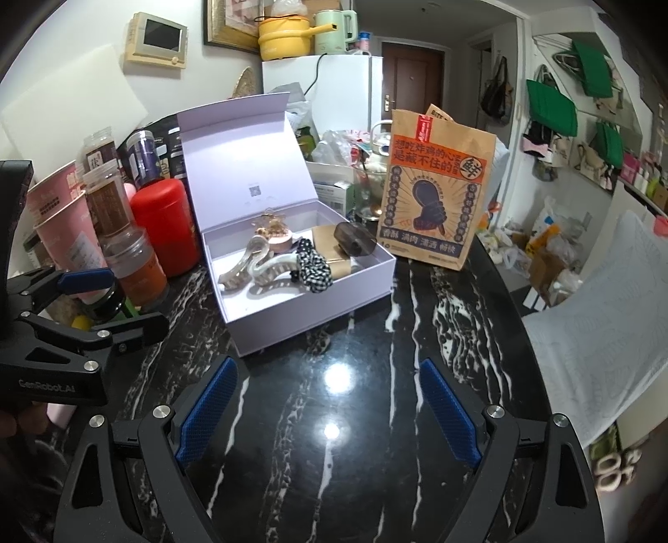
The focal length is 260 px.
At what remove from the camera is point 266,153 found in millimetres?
431

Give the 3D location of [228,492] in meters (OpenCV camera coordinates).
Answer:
(-0.091, 0.188, 0.164)

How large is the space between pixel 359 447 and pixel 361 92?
114.7 cm

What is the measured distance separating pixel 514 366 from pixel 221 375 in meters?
0.327

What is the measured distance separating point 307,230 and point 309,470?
0.402 m

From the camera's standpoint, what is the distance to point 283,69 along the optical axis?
77.9cm

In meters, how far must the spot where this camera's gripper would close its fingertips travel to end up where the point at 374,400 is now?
0.144

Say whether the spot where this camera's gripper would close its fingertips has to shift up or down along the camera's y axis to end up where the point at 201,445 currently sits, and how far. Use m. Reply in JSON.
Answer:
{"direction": "down", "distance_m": 0.021}

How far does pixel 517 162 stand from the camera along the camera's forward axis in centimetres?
136.8

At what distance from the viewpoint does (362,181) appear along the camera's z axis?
51.2 cm

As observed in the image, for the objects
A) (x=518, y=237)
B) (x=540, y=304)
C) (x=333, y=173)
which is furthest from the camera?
(x=518, y=237)

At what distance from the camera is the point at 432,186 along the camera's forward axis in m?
0.332

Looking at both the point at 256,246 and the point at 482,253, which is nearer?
the point at 256,246

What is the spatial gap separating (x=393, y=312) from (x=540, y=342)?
0.598 metres

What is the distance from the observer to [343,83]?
2.678ft

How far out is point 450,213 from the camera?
0.342 metres

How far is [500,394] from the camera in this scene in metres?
0.228

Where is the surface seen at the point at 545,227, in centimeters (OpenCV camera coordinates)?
(163.4, -43.4, 140.0)

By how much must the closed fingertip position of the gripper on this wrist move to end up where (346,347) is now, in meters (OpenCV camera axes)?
(0.019, 0.036, 0.163)

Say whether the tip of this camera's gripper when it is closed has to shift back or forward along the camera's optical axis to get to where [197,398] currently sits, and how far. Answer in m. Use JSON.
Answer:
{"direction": "back", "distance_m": 0.051}

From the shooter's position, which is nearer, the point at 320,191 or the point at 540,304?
the point at 320,191

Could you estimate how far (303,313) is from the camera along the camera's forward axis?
0.291 m

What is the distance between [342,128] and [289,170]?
690mm

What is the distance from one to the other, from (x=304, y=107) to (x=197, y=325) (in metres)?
0.595

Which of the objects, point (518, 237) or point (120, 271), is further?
point (518, 237)

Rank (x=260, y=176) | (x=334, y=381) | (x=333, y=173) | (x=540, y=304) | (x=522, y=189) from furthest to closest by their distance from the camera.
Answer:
(x=522, y=189)
(x=540, y=304)
(x=333, y=173)
(x=260, y=176)
(x=334, y=381)

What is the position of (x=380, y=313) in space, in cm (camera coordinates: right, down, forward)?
(6.7, 3.7, 33.0)
